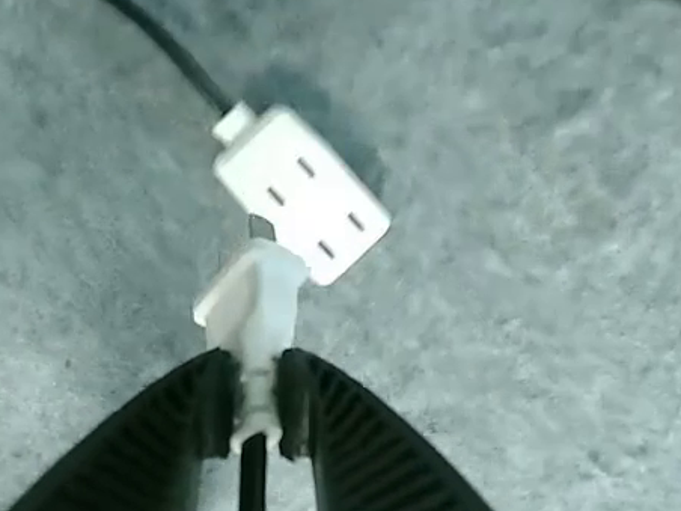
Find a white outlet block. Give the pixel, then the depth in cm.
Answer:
[299,198], 19.5 cm

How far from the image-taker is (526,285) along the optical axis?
0.231m

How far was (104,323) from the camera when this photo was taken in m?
0.219

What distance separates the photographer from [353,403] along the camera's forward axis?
11.5 cm

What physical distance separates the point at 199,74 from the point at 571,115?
0.116 meters

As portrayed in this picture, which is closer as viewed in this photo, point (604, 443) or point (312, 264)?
point (312, 264)

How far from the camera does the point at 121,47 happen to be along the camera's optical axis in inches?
7.78

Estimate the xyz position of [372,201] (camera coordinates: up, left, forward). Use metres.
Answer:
(0.016, -0.009, 0.199)

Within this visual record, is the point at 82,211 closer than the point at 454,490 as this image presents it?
No

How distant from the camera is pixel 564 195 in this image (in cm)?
22.3

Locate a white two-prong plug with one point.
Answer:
(253,296)

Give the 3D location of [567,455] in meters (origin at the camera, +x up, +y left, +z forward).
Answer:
(-0.072, -0.081, 0.251)

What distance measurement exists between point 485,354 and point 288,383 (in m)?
0.129

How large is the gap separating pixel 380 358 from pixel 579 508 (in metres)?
0.098

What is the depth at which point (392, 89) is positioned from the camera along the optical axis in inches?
8.24

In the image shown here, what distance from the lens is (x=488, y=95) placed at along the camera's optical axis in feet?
0.697

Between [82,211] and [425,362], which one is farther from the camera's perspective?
[425,362]

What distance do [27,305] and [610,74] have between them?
19.7cm

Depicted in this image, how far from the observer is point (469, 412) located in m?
0.242
